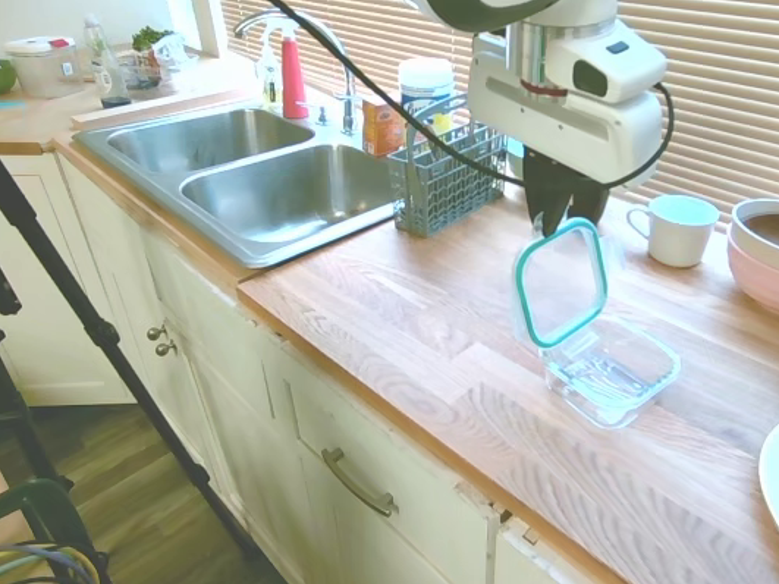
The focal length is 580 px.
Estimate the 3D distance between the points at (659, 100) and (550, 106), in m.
0.091
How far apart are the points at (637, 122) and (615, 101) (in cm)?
2.3
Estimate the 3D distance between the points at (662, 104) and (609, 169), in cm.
6.3
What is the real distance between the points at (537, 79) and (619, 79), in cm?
7.1
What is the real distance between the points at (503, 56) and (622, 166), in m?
0.147
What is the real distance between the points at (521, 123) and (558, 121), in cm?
4.6
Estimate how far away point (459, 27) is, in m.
0.382
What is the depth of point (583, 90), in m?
0.437
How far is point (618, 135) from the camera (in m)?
0.449
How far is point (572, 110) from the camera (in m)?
0.478
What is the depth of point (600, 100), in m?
0.437
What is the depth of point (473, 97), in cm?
56.3
